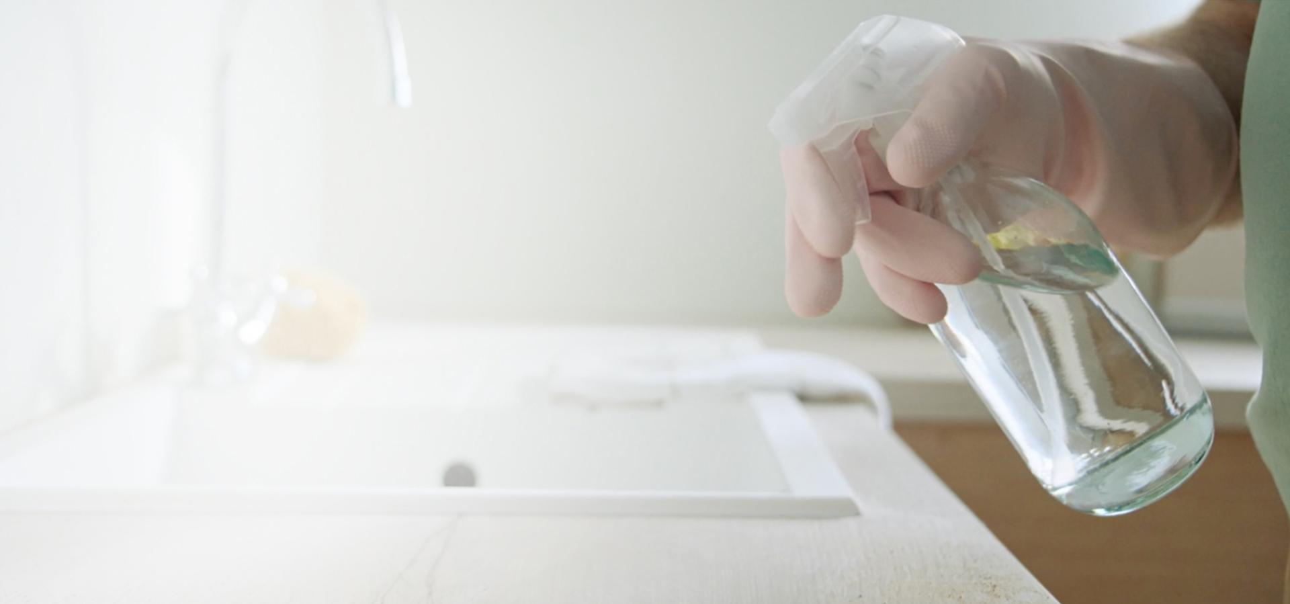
Measure the white spray nozzle at (861, 93) to the white latex glove at (1032, 130), straight line.
1) 4.1 cm
2) 6.7 cm
3) 11.0 cm
3) 11.0 cm
Estimate the distance between the camera and the spray bottle trigger at (848, 172).
1) 70.0 cm
2) 33.0 cm
1) 70.0 cm
depth from camera for the white spray nozzle at (861, 93)
1) 35.7 cm
2) 68.8 cm
2) 68.8 cm
please estimate depth for the white latex glove at (1032, 130)
1) 36.9 cm
2) 109.1 cm
3) 76.0 cm
4) 53.0 cm
3) 76.0 cm
